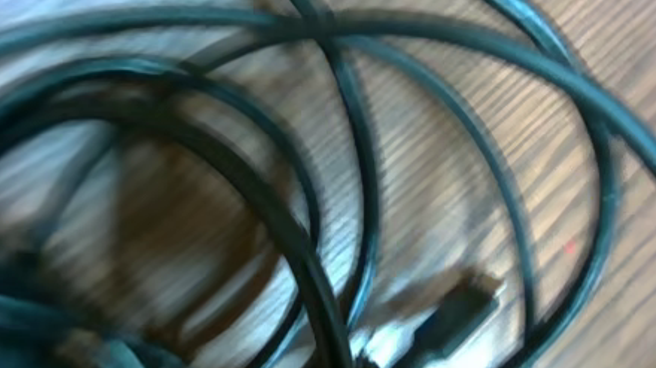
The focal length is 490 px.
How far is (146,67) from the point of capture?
0.103m

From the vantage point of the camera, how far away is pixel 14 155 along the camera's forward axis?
10.0cm

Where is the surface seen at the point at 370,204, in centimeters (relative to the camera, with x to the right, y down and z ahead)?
(1.1, 0.5, 12.1)

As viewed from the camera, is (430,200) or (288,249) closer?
(288,249)

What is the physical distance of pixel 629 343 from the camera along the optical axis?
15.7 centimetres

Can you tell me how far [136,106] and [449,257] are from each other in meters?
0.086

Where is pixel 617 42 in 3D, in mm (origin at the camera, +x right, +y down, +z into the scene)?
(80, -39, 132)

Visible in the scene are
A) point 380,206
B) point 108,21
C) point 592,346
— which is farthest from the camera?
point 592,346

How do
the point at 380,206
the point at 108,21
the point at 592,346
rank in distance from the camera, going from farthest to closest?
1. the point at 592,346
2. the point at 380,206
3. the point at 108,21

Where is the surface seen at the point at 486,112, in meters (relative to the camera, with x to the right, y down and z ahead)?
(0.042, -0.019, 0.126)

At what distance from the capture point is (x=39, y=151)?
0.101m

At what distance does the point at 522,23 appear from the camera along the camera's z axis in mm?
122

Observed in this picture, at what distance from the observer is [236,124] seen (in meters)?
0.110

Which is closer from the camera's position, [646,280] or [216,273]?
[216,273]

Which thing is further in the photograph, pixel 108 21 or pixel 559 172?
pixel 559 172

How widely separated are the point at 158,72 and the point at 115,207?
0.031m

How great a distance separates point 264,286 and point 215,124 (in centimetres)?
4.1

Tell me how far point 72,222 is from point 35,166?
0.045 ft

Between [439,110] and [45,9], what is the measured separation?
0.287 feet

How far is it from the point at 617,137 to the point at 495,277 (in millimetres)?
54

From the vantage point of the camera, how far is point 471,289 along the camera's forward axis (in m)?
0.134

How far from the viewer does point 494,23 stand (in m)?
0.121

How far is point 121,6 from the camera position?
10.1 centimetres
